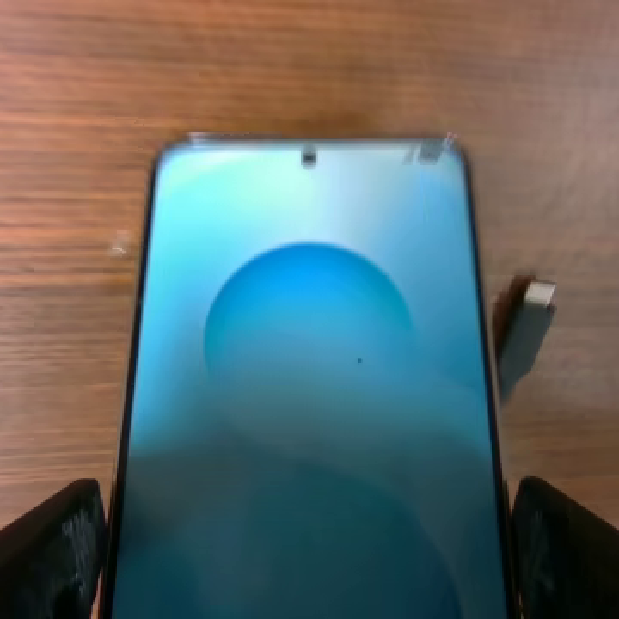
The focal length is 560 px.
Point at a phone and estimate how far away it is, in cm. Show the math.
Location: (310, 346)
Opposite edges: (131, 366), (501, 395)
Span in pixels = √((501 - 131)² + (395 - 366)²) = 371 px
True span ≈ 5.8 cm
Distance = focal length · true span / span in pixels = 560 · 5.8 / 371 = 8.8 cm
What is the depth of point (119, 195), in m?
0.132
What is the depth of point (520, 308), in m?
0.161
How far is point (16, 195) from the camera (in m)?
0.128
